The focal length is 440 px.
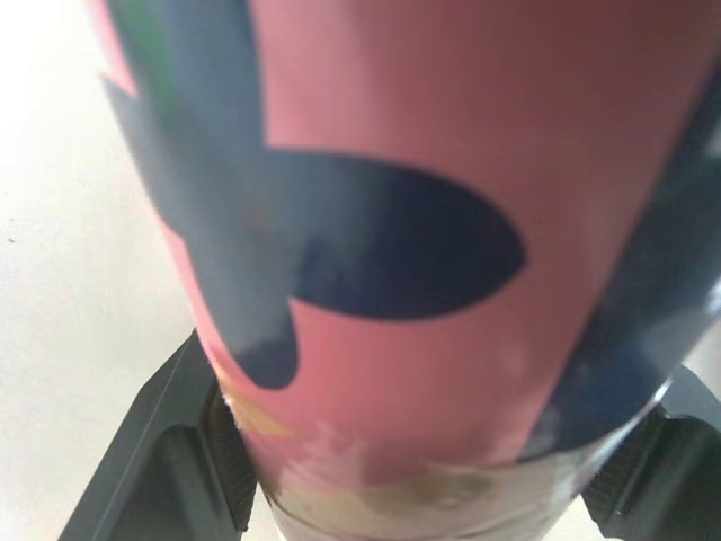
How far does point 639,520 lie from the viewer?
0.064 meters

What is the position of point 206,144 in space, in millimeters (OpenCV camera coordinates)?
(-16, -13, 44)

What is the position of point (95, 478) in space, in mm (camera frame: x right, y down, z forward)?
(-35, 27, 57)

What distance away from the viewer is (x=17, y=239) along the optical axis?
0.513 feet

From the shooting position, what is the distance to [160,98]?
4.5 cm

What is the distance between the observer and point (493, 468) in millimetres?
61

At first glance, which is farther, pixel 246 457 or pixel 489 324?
pixel 246 457

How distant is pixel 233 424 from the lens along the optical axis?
0.066m

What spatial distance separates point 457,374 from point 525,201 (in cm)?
2.1

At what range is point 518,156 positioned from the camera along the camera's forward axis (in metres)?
0.038

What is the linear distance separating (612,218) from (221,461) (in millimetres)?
60

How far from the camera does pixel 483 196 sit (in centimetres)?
4.0

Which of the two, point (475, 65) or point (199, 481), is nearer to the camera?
point (475, 65)

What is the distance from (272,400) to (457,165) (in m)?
0.039

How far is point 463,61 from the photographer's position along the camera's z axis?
3.5 cm

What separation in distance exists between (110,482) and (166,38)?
53 millimetres

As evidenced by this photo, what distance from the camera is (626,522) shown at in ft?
0.214

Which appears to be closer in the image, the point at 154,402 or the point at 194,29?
the point at 194,29

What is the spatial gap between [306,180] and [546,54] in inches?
0.90

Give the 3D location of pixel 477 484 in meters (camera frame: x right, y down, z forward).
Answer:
(0.016, 0.030, 0.062)
